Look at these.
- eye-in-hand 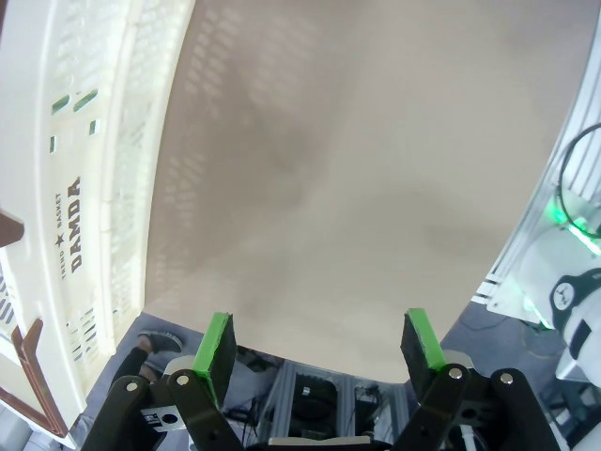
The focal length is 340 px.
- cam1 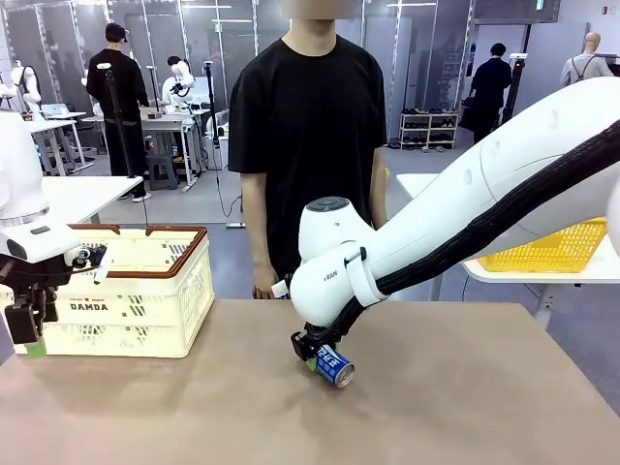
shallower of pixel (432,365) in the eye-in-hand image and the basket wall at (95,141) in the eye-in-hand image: Pixel (432,365) in the eye-in-hand image.
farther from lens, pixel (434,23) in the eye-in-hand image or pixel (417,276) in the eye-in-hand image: Pixel (417,276) in the eye-in-hand image.
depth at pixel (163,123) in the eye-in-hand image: 287 mm.
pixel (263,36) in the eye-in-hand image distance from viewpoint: 247 mm.
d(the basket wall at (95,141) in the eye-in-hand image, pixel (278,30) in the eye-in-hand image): 166 mm.
